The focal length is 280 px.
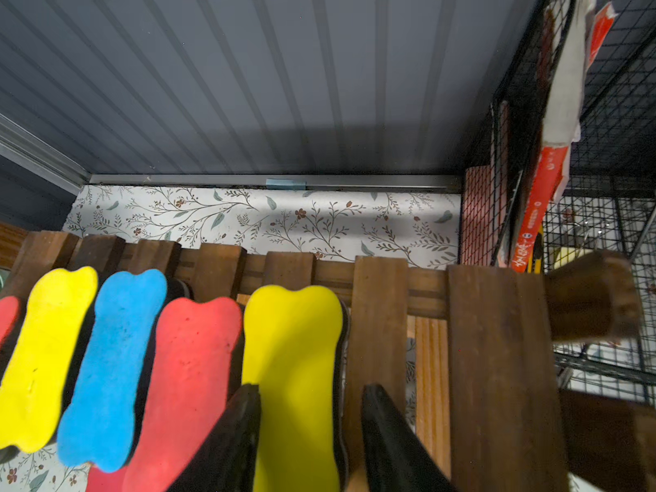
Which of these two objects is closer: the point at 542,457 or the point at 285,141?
the point at 542,457

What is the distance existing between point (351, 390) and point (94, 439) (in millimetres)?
97

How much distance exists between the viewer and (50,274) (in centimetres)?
12.9

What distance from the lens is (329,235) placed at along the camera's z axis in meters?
0.432

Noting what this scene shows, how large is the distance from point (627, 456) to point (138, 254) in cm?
19.8

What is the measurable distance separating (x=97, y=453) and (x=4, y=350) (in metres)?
0.075

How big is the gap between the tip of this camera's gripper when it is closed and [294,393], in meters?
0.009

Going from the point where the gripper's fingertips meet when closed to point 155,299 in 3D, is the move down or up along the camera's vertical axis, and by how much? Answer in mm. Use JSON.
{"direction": "up", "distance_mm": 28}

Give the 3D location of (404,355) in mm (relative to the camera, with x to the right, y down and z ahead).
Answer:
(30, 40, 112)

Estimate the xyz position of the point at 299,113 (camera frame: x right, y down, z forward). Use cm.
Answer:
(-3.8, -16.2, 35.9)

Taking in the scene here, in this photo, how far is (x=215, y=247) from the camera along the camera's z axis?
0.141 m

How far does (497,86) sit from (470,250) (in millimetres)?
167

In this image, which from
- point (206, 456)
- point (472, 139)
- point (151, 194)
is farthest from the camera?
point (151, 194)

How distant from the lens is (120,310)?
11.6cm

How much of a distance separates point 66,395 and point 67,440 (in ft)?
0.054

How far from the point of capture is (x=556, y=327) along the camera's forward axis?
10.5 centimetres

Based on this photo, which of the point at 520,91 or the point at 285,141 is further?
the point at 285,141

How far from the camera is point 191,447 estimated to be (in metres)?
0.092

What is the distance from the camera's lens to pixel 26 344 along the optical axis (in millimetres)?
117

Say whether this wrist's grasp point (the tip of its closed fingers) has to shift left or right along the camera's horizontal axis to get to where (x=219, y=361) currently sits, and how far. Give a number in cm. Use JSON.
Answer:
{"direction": "left", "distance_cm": 3.6}

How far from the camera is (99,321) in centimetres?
11.5

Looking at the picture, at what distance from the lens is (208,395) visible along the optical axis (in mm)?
97

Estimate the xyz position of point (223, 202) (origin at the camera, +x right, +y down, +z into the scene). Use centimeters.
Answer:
(-19.1, -7.3, 49.0)

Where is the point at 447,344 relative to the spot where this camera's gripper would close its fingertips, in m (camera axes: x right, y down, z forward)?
(0.053, -0.012, 0.019)

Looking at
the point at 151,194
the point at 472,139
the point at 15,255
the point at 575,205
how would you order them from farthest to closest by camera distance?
the point at 151,194, the point at 575,205, the point at 472,139, the point at 15,255

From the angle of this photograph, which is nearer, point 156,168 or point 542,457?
point 542,457

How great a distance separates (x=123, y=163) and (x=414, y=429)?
63.3 centimetres
